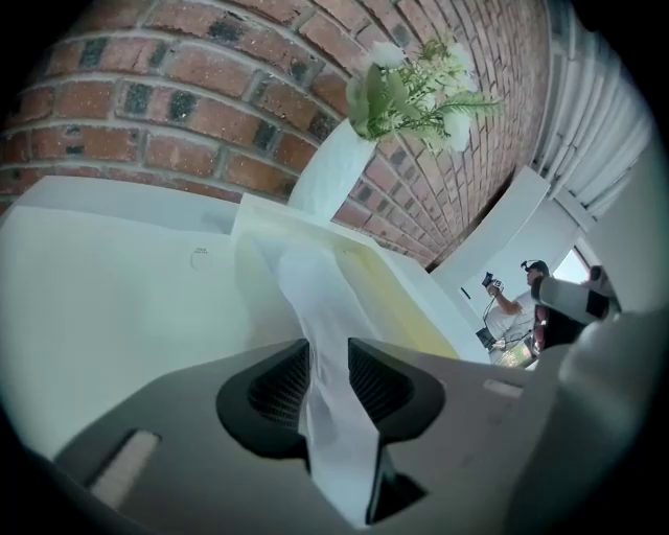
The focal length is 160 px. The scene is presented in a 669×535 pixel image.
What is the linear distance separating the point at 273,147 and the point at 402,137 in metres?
0.268

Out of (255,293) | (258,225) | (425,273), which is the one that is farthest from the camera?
(425,273)

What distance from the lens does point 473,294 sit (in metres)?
0.969

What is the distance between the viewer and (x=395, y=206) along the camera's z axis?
44.0 cm

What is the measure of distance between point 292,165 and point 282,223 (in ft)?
0.420

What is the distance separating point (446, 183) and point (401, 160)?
0.980ft

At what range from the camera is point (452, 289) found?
1076 mm

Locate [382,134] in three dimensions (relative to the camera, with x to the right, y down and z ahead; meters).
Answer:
(0.060, -0.160, 0.155)

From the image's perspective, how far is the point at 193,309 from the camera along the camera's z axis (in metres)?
0.095

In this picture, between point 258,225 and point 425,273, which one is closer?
point 258,225

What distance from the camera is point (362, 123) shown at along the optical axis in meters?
0.146

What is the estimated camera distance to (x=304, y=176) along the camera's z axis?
0.196 m

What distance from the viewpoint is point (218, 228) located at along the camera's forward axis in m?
0.166

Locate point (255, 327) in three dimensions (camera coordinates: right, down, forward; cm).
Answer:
(-6.3, 5.1, 11.7)

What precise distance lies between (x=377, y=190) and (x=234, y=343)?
0.401 metres

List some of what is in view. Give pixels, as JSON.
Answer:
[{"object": "pale mat", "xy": [115, 312]}]

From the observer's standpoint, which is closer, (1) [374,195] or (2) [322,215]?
(2) [322,215]

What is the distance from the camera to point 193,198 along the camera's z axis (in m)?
0.172
